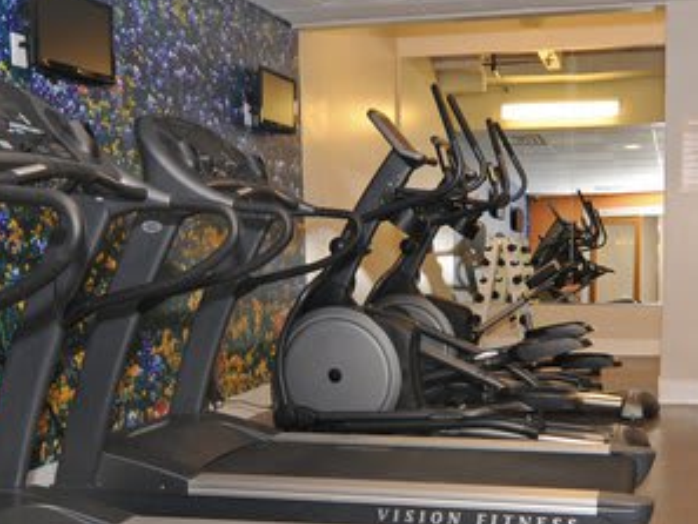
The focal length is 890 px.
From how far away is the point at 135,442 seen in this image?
3.31 m

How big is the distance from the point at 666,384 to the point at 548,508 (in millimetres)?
3253

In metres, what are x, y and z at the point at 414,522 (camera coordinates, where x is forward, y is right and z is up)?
(2.81, 0.22, -0.84)

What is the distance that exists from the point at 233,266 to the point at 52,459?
1349 millimetres

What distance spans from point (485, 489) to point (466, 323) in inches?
98.9

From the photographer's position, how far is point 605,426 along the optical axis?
14.0 ft

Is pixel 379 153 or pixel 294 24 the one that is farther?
pixel 379 153

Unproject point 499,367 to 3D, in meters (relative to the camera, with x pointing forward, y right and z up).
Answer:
(4.91, 0.86, -0.60)

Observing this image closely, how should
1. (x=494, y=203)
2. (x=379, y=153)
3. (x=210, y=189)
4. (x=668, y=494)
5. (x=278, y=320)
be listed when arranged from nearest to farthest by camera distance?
(x=210, y=189) < (x=668, y=494) < (x=494, y=203) < (x=278, y=320) < (x=379, y=153)

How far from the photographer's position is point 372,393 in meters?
4.07

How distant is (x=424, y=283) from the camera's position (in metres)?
8.24

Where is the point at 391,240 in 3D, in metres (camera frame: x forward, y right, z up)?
(8.05, 0.41, 0.18)

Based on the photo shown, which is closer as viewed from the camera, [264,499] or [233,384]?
[264,499]

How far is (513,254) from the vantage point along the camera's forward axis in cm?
714

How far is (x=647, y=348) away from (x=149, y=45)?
17.0ft

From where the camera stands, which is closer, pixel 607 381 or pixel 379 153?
pixel 607 381

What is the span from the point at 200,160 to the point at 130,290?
2.46 feet

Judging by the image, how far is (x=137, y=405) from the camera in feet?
14.7

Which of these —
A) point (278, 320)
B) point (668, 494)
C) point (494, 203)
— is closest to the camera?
point (668, 494)

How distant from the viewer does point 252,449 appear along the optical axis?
3.59m

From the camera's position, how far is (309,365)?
13.7ft

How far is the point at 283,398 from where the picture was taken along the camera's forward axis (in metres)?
4.21

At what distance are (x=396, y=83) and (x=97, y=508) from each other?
19.9 ft
